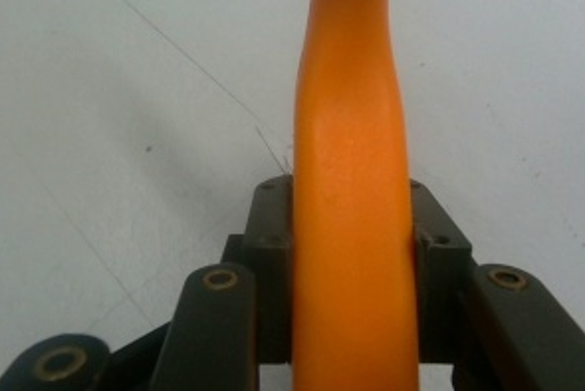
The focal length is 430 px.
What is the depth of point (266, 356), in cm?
7.9
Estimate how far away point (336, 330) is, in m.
0.075
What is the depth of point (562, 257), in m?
0.177
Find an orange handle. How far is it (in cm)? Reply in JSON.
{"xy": [355, 354], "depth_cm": 7.4}
